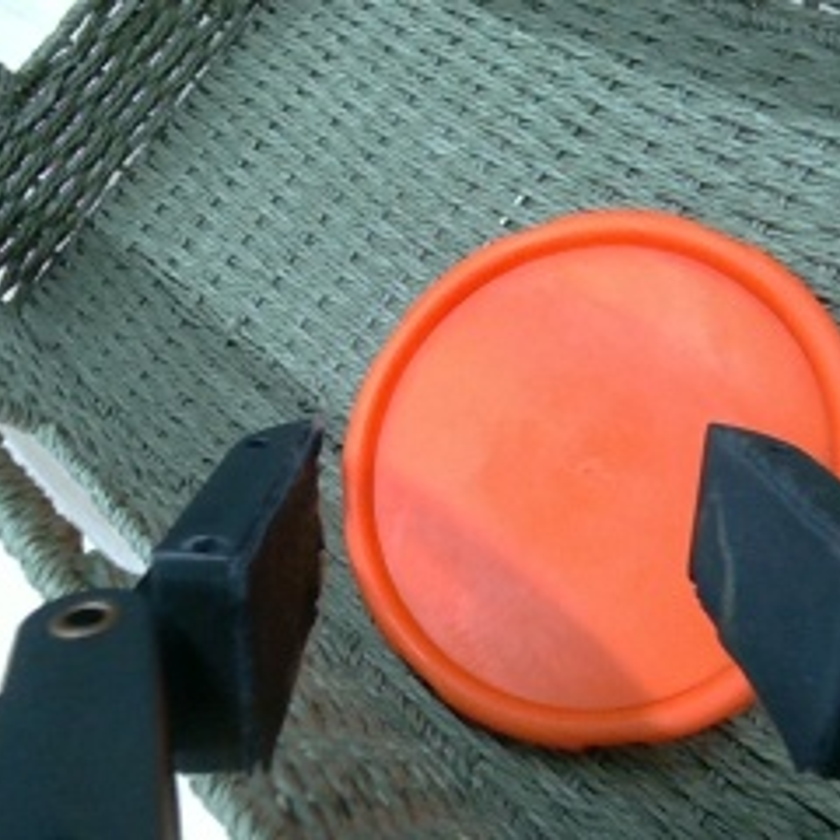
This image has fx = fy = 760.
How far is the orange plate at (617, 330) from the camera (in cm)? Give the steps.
Real span ≈ 15.0 cm
Opposite edges: (460, 707), (731, 241)
Span in pixels = √((731 − 460)² + (707 − 241)²) = 539 px
Distance = focal length × real span / span in pixels = 760 × 15.0 / 539 = 21.2 cm
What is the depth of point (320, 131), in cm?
32.3
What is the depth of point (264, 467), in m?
0.09
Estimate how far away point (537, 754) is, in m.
0.21
